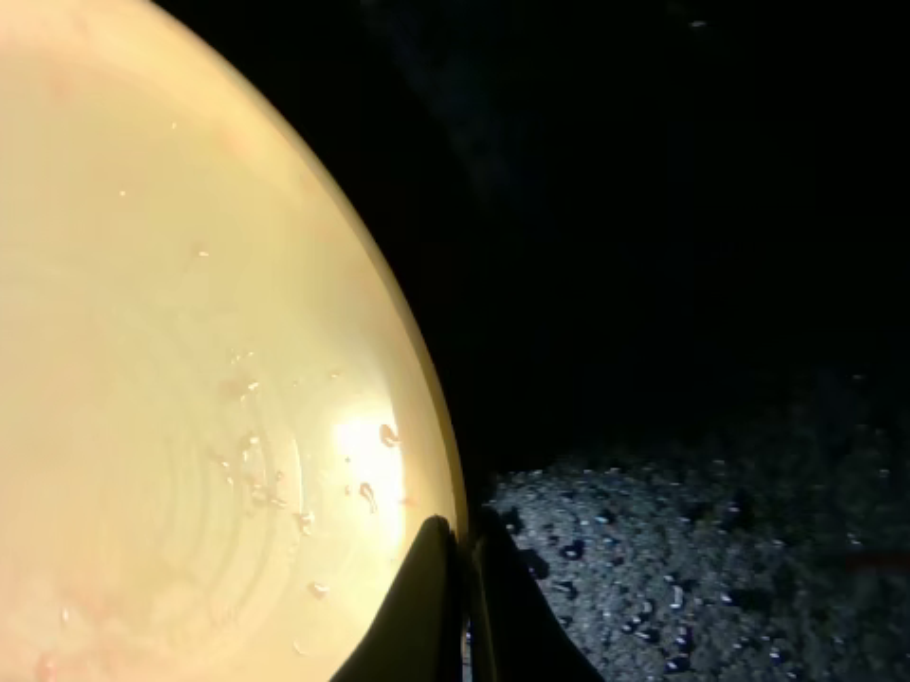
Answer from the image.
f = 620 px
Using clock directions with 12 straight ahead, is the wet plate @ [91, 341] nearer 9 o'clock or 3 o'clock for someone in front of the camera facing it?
3 o'clock
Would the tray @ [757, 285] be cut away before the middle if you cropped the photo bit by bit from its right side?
yes
